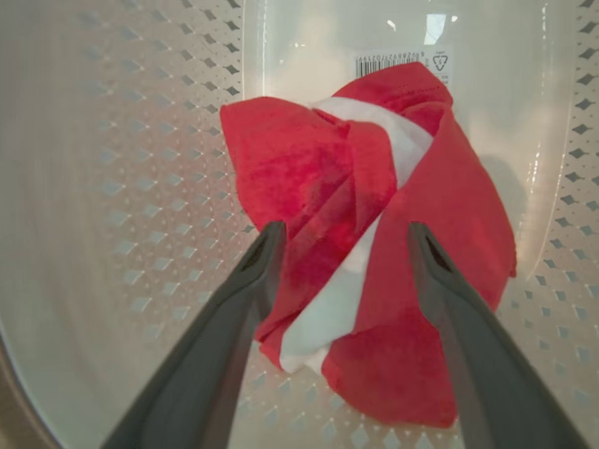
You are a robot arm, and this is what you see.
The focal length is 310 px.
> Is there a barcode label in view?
Yes, there is.
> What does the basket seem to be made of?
Translucent plastic
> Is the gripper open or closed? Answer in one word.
Open
> Which sits further from the lens, pixel (522, 139) or the clothing near (313, 181)?
pixel (522, 139)
